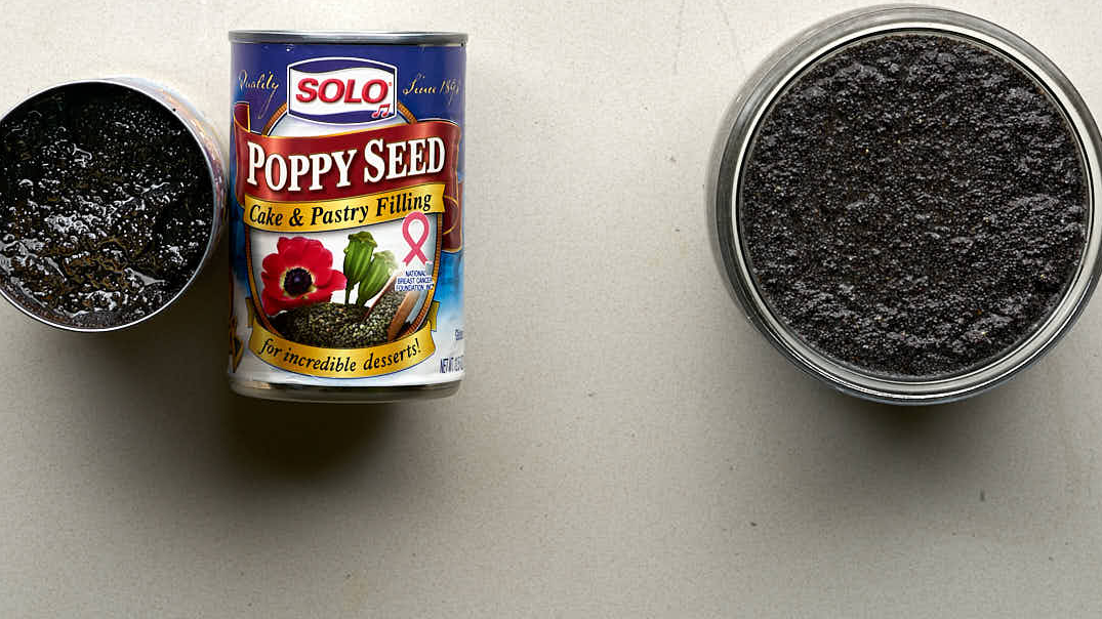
> width of the closed metal can at [345, 214]? Give it in cm. Number only.
7.0
> I'm curious how long the closed metal can at [345, 214] is. Give it in cm. Number only.
11.2
> Estimate how far from the lens the closed metal can at [345, 214] is. Give it in cm. Number only.
43.7
